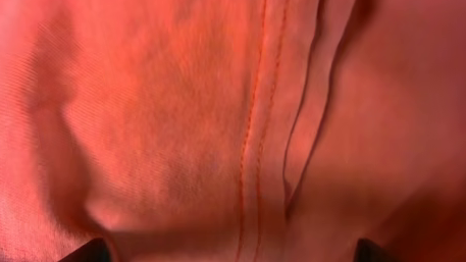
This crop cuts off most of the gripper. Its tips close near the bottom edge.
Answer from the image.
### For this frame, decide whether the end effector is aligned with the red cloth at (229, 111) to within 2 centimetres. Yes or no?
No

### If the end effector travels 1 centimetre straight along where it's pointed, does it stop short of the red cloth? Yes or no?
Yes

